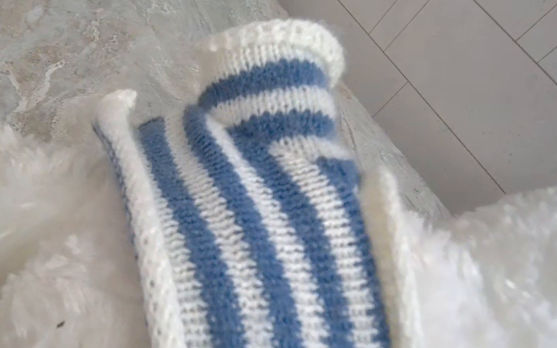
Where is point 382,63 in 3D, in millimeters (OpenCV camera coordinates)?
(151, -158, 815)

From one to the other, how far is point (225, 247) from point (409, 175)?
654 millimetres

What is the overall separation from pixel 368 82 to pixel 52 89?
1.799 feet

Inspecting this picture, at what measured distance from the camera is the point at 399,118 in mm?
815

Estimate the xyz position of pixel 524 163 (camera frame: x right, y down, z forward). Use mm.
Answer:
(320, -6, 730)

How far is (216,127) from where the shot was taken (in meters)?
0.13

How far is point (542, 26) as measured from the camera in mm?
694

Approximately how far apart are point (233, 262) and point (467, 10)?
722mm

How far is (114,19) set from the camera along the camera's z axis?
54.8cm

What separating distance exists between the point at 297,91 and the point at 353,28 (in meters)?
0.73

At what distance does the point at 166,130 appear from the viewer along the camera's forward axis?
5.10 inches

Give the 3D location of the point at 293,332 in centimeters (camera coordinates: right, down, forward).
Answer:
(0.3, 3.2, 9.7)

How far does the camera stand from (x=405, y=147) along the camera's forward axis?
2.682 feet

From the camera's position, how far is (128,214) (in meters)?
0.10

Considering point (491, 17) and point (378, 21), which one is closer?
point (491, 17)

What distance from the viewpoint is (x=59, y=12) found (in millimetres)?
498

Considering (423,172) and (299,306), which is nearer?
(299,306)

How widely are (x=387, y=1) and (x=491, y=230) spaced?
27.93 inches

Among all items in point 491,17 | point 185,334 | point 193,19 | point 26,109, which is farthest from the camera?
point 491,17

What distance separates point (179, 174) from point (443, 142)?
72.3cm

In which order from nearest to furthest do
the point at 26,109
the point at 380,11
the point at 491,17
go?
the point at 26,109 → the point at 491,17 → the point at 380,11

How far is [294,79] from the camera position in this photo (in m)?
0.14

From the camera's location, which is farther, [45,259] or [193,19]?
[193,19]
